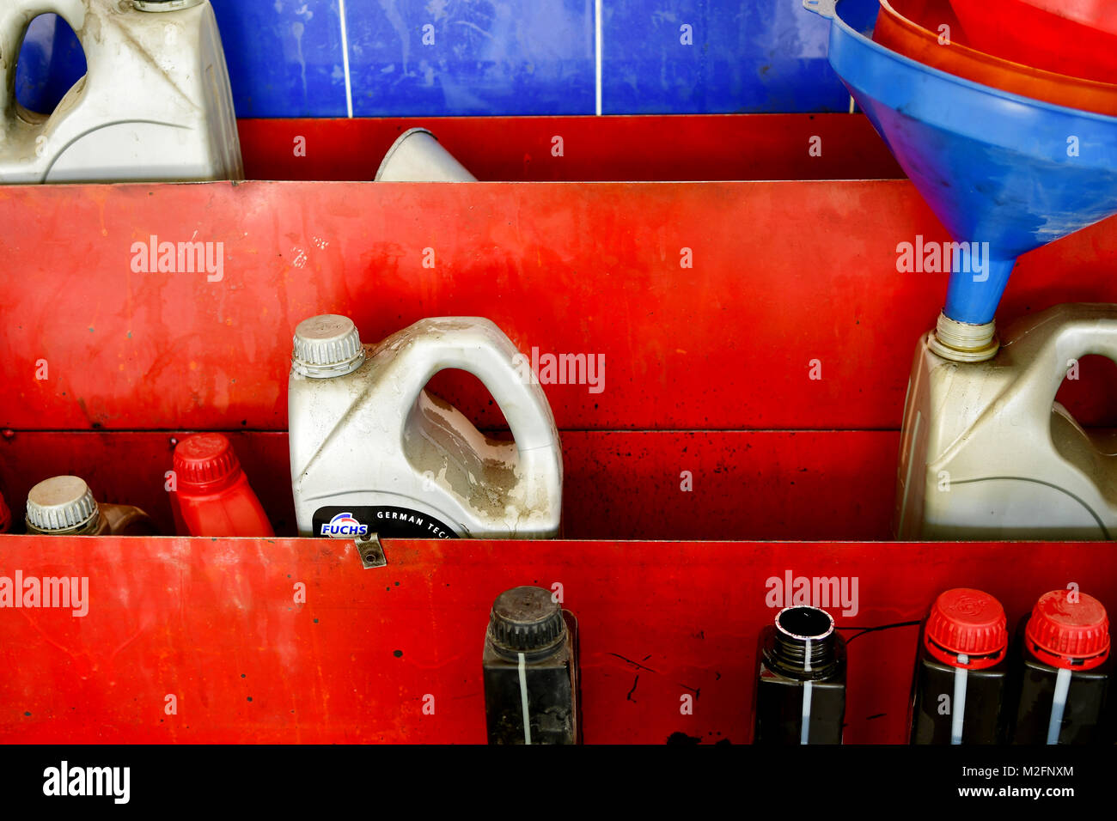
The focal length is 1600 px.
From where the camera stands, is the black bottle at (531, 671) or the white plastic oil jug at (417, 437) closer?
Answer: black bottle
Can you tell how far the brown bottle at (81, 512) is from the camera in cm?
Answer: 111.3
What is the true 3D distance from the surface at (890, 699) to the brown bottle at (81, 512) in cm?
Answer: 57.4
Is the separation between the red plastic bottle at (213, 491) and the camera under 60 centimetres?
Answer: nope
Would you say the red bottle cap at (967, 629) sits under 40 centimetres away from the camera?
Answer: nope
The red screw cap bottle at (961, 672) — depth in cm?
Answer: 94.3
